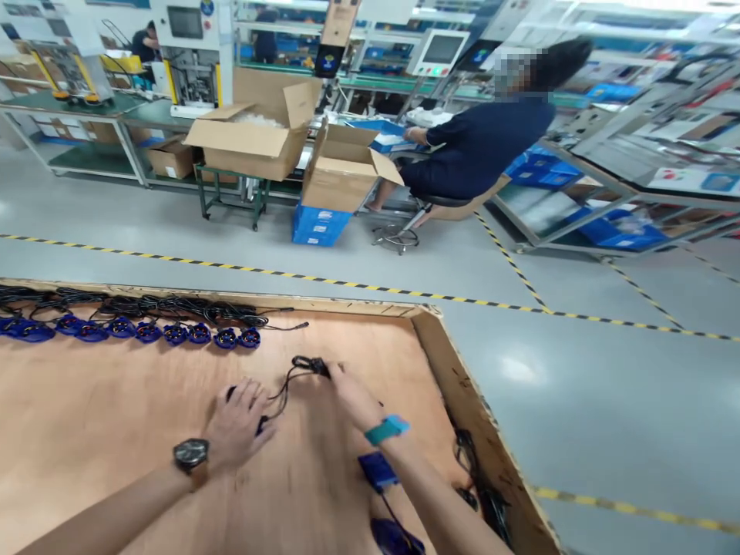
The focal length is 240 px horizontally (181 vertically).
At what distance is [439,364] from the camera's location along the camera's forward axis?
68.6 cm

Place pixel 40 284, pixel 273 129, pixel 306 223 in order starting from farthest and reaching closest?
pixel 306 223, pixel 273 129, pixel 40 284

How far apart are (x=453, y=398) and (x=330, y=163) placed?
1540 millimetres

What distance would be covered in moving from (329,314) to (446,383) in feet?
0.994

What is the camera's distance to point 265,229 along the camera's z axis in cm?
189.5

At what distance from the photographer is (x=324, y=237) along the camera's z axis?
6.624 feet

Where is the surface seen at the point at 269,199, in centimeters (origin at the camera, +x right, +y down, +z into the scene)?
(-81.3, -91.5, 199.7)

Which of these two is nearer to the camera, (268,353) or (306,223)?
(268,353)

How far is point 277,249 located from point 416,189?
42.21 inches

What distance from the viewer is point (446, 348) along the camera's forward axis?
673 millimetres

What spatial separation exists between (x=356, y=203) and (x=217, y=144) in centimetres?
97.0

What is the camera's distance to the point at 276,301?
1.808 feet

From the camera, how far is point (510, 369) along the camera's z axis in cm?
202.9

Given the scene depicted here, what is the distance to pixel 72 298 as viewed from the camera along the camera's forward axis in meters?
0.342

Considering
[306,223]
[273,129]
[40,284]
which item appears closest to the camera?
[40,284]

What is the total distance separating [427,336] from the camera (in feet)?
2.361

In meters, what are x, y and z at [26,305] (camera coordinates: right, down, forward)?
(-0.752, 0.090, 0.291)

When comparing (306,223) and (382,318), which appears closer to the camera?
(382,318)

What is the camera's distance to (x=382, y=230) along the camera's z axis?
2477 millimetres

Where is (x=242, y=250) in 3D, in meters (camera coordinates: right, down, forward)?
(-0.948, -0.294, 1.757)

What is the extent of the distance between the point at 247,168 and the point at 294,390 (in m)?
1.506

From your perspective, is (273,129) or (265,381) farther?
(273,129)

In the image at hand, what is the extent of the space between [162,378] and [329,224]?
168.6 cm
